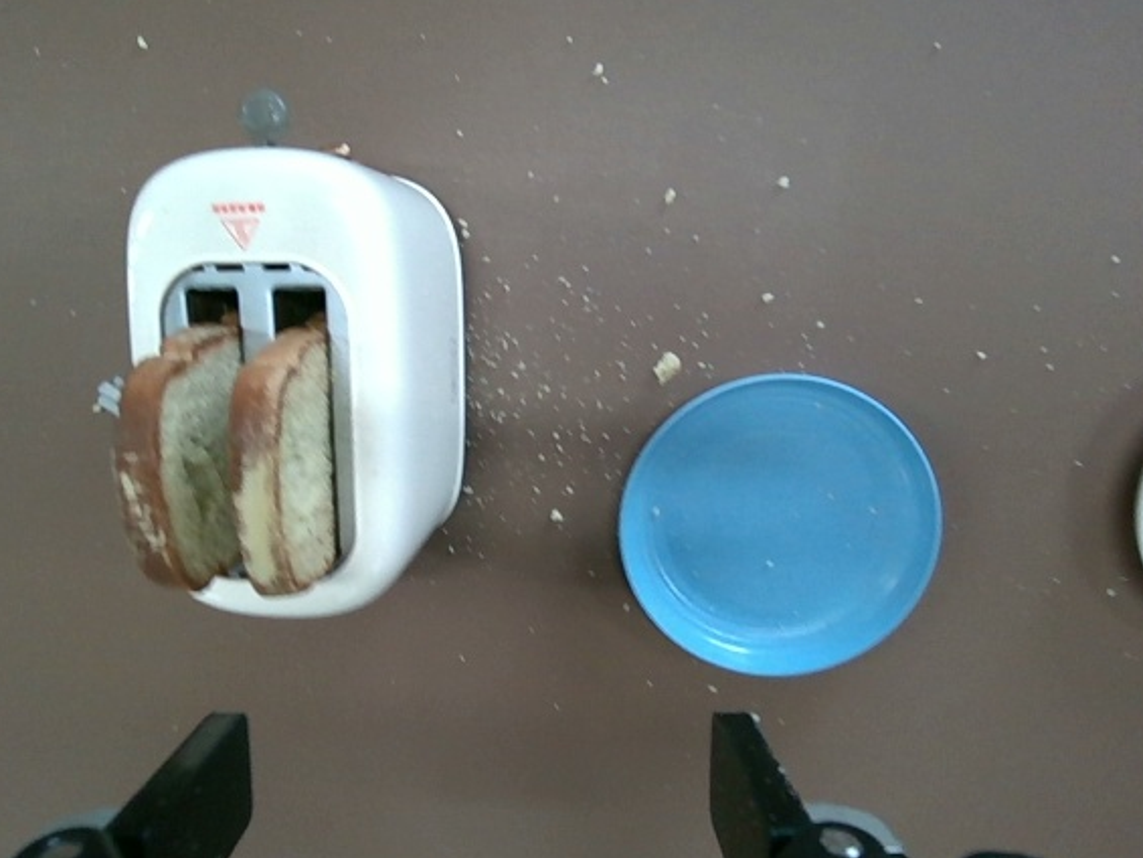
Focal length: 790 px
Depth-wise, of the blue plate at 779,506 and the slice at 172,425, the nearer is the slice.
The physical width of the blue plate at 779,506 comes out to 20 centimetres.
